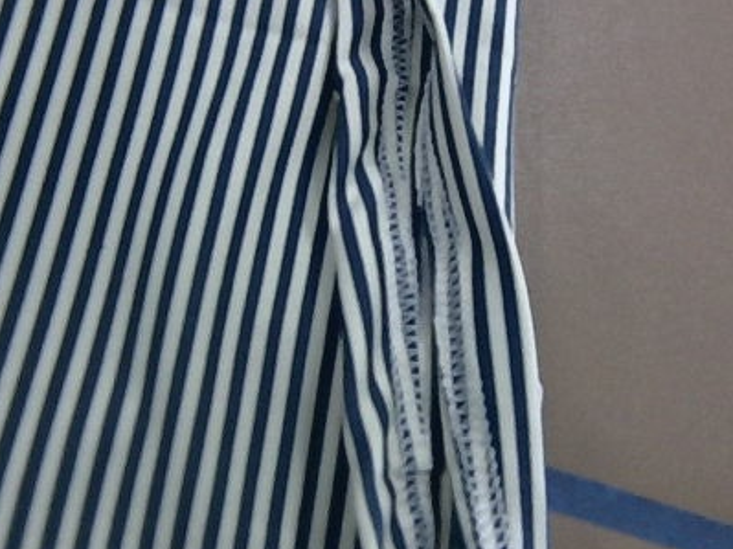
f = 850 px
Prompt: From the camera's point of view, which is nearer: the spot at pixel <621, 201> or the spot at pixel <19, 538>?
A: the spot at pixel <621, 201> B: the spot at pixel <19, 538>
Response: B

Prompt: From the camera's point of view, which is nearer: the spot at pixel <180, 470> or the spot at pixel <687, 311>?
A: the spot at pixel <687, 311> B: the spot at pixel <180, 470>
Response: B

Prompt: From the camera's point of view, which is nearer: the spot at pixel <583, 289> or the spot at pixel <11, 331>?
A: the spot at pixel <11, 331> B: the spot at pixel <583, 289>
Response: A

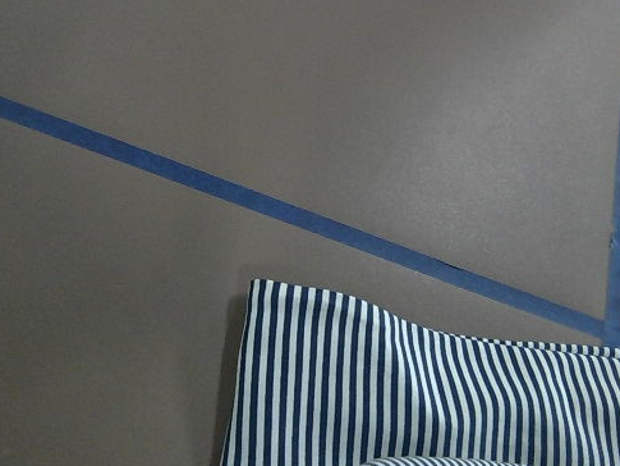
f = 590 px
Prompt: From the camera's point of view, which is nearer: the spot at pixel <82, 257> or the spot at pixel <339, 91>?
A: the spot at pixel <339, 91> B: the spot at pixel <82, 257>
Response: B

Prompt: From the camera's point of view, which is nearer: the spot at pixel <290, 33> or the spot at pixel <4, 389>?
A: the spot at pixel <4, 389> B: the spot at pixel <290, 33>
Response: A

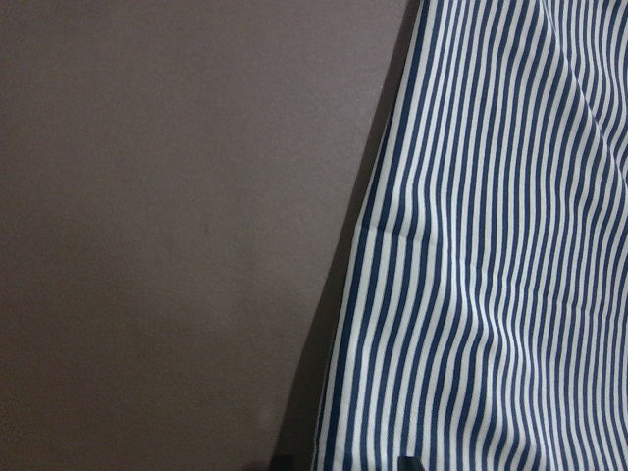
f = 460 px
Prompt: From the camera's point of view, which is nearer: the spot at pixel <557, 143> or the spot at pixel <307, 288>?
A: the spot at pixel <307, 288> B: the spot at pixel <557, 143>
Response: A

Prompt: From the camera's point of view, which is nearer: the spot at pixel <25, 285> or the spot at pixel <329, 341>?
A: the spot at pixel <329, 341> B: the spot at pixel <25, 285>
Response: B

